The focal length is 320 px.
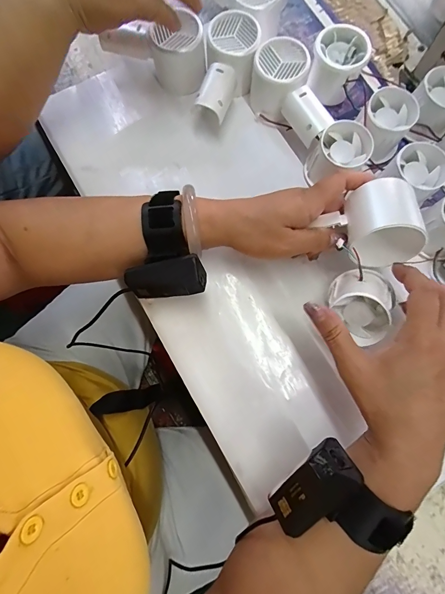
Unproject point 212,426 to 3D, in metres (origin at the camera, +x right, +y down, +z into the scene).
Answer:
(-0.010, 0.124, 0.304)

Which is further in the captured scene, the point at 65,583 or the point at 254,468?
the point at 254,468

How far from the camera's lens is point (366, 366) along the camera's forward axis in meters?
0.234

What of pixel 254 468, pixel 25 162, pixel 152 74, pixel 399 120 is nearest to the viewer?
pixel 254 468

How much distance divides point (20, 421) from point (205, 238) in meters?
0.193

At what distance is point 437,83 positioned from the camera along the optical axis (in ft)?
1.103

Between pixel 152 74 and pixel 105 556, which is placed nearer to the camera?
pixel 105 556

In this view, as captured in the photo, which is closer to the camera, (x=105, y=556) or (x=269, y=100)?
(x=105, y=556)

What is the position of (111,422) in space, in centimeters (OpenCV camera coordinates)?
(-12.7, 14.4, 36.6)

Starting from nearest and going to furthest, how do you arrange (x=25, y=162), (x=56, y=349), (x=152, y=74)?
(x=152, y=74), (x=56, y=349), (x=25, y=162)

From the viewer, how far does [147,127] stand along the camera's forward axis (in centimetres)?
37.0

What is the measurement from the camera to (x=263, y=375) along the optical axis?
31.8cm

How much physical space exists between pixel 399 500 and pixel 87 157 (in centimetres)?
42.2

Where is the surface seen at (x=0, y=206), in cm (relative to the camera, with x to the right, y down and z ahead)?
(-19.6, -8.0, 28.3)

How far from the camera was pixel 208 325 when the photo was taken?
1.068ft

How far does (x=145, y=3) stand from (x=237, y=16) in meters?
0.117

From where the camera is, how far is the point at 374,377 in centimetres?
23.0

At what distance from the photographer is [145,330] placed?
542mm

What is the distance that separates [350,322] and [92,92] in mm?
381

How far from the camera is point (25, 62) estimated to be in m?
0.283

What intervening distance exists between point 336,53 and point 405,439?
1.245ft

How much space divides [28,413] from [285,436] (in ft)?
0.704

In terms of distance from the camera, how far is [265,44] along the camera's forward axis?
0.326m
